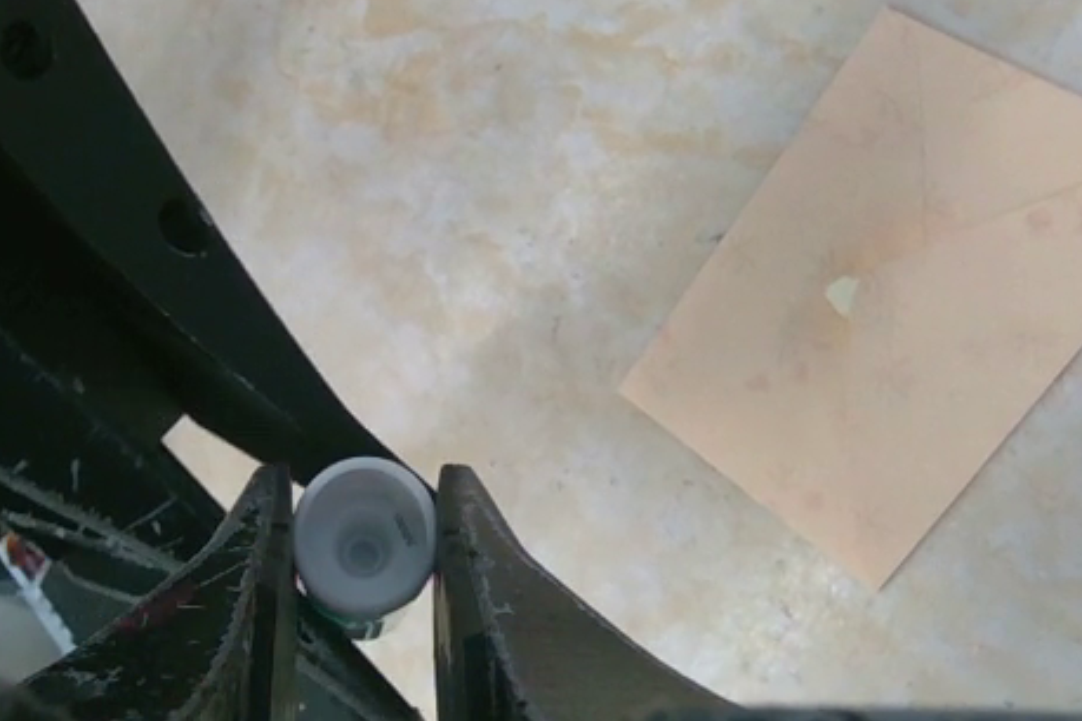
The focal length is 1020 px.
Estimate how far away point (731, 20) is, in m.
0.374
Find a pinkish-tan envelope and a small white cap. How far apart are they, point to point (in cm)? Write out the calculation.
Pinkish-tan envelope: at (967, 206), depth ~ 32.4 cm
Small white cap: at (364, 521), depth ~ 12.8 cm
Offset in the image plane ~ 19.7 cm
Depth offset = 32.4 - 12.8 = 19.6 cm
Total distance = sqrt(offset in the image plane**2 + depth offset**2) = sqrt(19.7**2 + 19.6**2) = 27.8 cm
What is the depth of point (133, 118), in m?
0.144
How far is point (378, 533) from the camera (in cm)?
12.7
